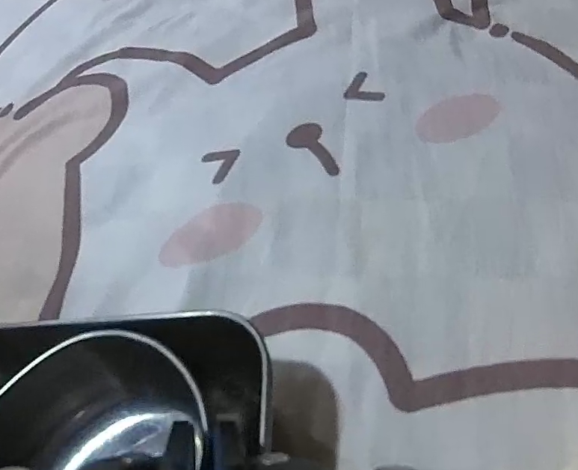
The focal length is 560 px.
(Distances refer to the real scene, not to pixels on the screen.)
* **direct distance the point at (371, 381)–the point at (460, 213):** 8.8 cm.
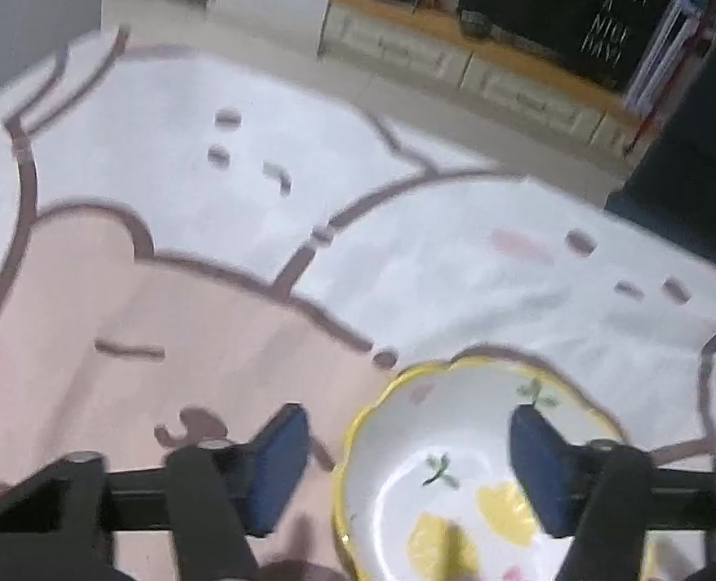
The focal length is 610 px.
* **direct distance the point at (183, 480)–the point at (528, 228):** 38.5 cm.
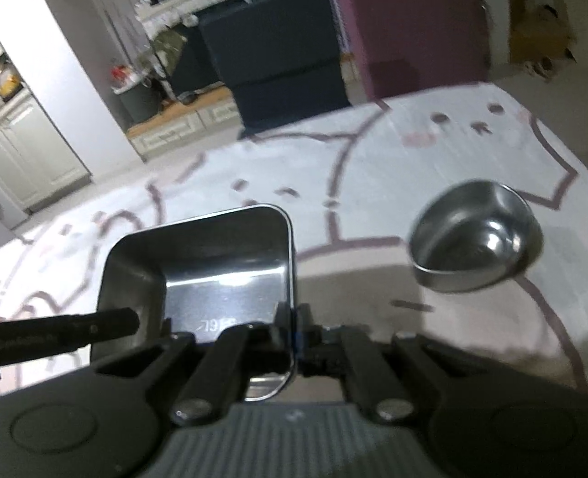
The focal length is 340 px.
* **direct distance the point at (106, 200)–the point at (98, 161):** 190.9 cm.
